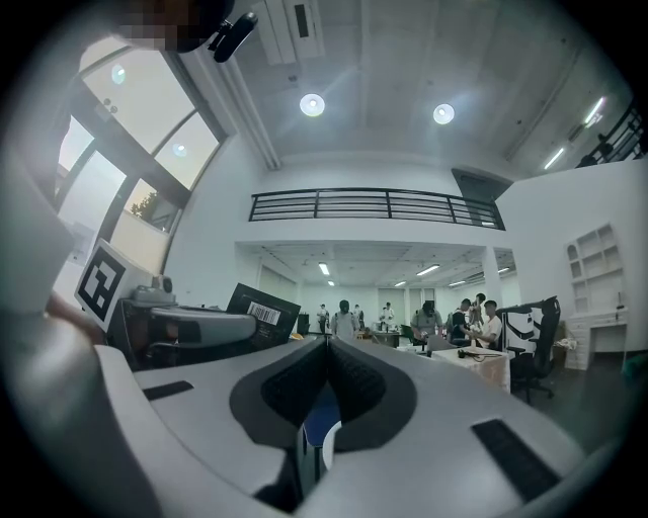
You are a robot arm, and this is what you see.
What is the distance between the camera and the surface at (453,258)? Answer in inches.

162.2 in

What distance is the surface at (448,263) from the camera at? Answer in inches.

177.9 in

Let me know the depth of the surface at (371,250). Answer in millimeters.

3958 mm

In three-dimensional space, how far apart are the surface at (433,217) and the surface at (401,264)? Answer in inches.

82.0 in

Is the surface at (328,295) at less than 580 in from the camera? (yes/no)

yes

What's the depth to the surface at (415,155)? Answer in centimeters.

363.4 cm

